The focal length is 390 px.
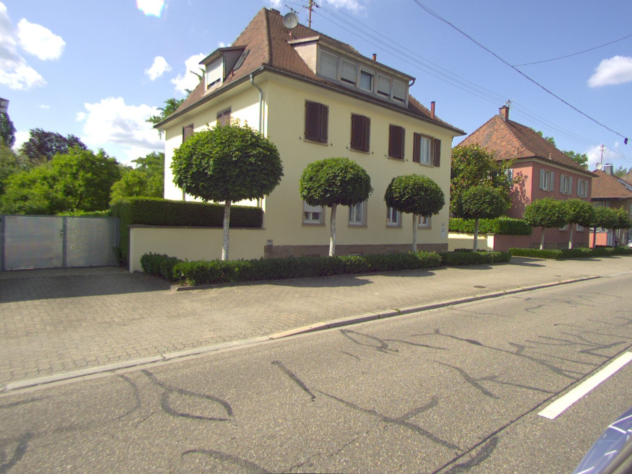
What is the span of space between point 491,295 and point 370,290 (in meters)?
3.04

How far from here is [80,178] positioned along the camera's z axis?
26.2 m

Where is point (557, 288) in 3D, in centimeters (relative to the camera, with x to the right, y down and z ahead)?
(694, 143, 1148)

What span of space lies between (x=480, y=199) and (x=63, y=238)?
16.4 meters

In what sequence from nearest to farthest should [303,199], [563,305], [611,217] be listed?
[563,305] → [303,199] → [611,217]

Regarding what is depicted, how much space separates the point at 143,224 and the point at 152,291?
11.4 ft

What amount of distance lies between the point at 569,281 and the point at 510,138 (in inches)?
820

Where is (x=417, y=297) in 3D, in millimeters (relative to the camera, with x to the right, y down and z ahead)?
(2242, 1297, 8780)

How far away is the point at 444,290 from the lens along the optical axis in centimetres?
982

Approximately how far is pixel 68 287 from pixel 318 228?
9206mm

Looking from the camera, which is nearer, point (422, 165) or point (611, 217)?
point (422, 165)

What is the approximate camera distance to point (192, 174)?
31.2 ft

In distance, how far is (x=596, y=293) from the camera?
10640 mm

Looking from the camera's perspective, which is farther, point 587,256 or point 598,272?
point 587,256

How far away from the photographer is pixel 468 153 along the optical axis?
2856 cm

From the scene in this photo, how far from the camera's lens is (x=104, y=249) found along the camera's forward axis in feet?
39.6

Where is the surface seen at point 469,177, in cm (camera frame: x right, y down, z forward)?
(1109, -412, 2857)

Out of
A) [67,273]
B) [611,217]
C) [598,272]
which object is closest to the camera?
[67,273]

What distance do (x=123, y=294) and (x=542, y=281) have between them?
40.1 ft

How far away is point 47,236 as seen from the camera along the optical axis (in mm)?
11038

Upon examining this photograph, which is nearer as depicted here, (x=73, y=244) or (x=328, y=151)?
(x=73, y=244)

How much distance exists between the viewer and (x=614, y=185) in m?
45.0

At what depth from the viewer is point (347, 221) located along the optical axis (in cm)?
1668
